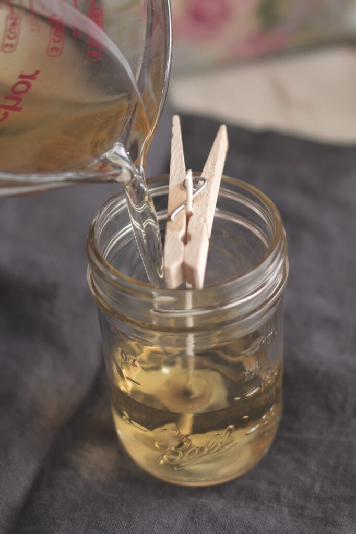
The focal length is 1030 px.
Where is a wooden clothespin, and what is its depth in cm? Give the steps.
Location: (202, 216)
Edge pixels: (176, 287), (221, 126)
Size in the image = √((221 - 176)² + (287 - 126)²) = 167 px
Physical size ≈ 6.9 cm
Distance from the camera = focal length × physical size / size in the image = 1030 × 6.9 / 167 = 42.6 cm
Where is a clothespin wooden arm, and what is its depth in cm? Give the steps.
Location: (179, 219)
Edge pixels: (174, 288), (177, 117)
Size in the image = √((177 - 174)² + (288 - 117)²) = 171 px
Physical size ≈ 7.0 cm
Distance from the camera = focal length × physical size / size in the image = 1030 × 7.0 / 171 = 42.2 cm
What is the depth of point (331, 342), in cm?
54.9
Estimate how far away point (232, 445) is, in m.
0.471
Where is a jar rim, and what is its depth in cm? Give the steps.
Location: (177, 292)
Edge pixels: (89, 261), (283, 233)
Size in the image = √((283 - 89)² + (261 - 233)²) = 196 px
Physical size ≈ 8.2 cm
Distance from the camera = focal length × physical size / size in the image = 1030 × 8.2 / 196 = 43.1 cm
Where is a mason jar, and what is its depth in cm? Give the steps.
Location: (193, 340)
Edge pixels: (165, 176), (196, 485)
Size in the image = √((196 - 165)² + (485 - 176)²) = 311 px
Physical size ≈ 14.0 cm
Distance from the camera = focal length × physical size / size in the image = 1030 × 14.0 / 311 = 46.4 cm
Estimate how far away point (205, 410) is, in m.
0.457
